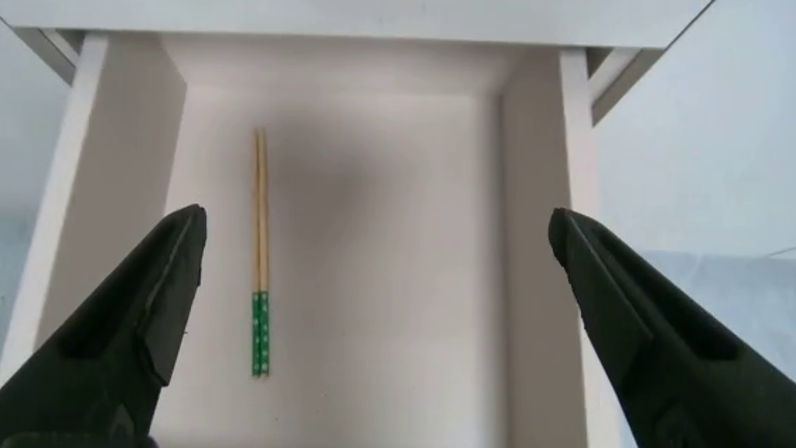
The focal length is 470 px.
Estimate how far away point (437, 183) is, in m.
0.402
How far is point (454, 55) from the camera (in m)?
0.364
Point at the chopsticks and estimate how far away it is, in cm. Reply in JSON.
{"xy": [259, 255], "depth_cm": 40.7}
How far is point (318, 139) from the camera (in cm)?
42.0
